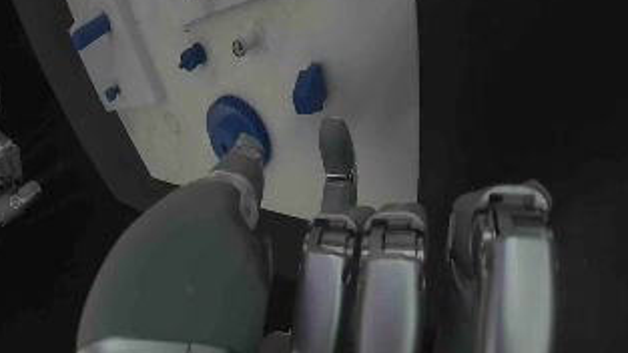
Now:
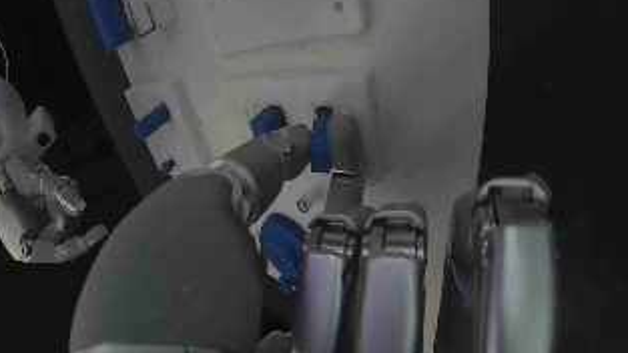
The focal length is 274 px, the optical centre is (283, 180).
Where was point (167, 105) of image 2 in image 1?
[107, 14]
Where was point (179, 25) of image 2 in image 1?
out of view
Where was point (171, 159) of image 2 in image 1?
[115, 84]
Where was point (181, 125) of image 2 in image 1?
[121, 33]
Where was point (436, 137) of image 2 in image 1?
out of view
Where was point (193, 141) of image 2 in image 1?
[134, 48]
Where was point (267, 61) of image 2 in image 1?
out of view
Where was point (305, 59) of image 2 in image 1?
out of view
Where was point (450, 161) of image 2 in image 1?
out of view
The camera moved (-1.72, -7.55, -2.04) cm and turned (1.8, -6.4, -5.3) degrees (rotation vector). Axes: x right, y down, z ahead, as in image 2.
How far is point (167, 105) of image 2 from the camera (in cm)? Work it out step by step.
Same point in image 1: (107, 14)
Lens distortion: too large to triangulate
Depth ≈ 25.1 cm
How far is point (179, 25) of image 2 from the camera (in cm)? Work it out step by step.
Same point in image 1: out of view, so can't triangulate
Depth ≈ 19.7 cm
